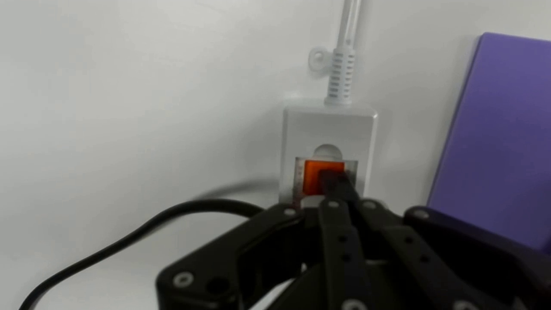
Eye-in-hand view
straight-line distance the spot at pixel column 341, row 170 to the spot at pixel column 351, row 153 (centimeters) = 1.2
the spot at pixel column 183, row 235 observed depth (centimeters) = 23.1
the spot at pixel column 257, row 126 distance from lens (centimeters) = 20.4
est. distance the spot at pixel column 257, row 126 to the spot at pixel column 131, row 16 (centimeters) = 9.9
nearest to cam (the spot at pixel column 131, row 16|the spot at pixel column 536, row 220) = spot at pixel column 131, row 16
